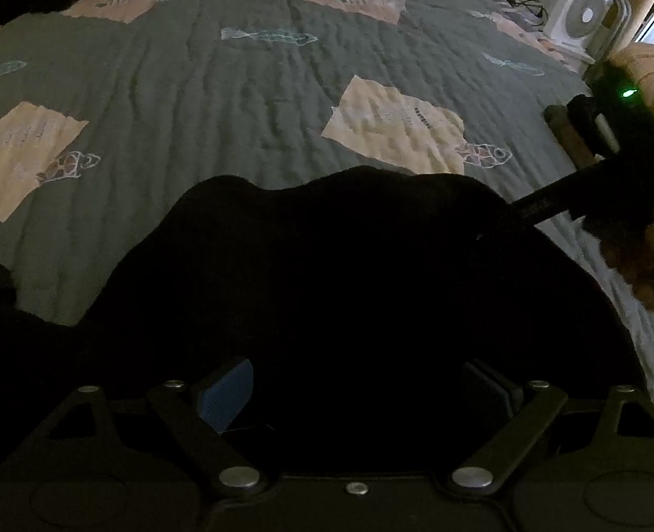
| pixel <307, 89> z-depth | 523 mm |
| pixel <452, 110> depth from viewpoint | 556 mm |
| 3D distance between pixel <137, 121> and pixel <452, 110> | 454 mm |
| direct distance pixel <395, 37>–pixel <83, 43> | 601 mm |
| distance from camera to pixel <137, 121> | 432 mm |
